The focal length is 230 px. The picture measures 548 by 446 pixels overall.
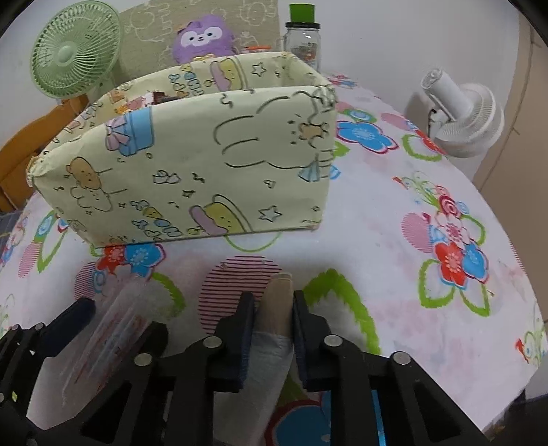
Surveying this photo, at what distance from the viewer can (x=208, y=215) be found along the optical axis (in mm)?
131

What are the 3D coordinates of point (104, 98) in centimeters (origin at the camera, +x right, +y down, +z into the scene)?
(-17.0, -13.1, 15.5)

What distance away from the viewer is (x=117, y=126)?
0.079m

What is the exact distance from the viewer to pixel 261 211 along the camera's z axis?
0.133 m

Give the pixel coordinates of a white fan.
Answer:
(463, 115)

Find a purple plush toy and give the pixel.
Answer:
(203, 38)

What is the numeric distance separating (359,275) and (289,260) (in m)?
0.047

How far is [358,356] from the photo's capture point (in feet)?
0.211

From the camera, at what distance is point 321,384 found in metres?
0.061

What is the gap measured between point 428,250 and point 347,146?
0.141 meters

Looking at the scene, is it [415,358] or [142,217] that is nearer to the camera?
[415,358]

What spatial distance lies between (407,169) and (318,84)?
16.6cm

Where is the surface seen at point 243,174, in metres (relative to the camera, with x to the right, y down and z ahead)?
(-0.015, -0.025, 0.110)

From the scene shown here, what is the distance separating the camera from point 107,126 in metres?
0.078

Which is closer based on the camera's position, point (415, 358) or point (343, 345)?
point (343, 345)

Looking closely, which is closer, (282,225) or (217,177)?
(217,177)

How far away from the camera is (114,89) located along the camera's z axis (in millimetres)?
168

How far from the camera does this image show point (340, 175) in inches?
7.72

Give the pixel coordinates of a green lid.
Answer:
[302,13]

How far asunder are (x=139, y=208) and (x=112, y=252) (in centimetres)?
6.9
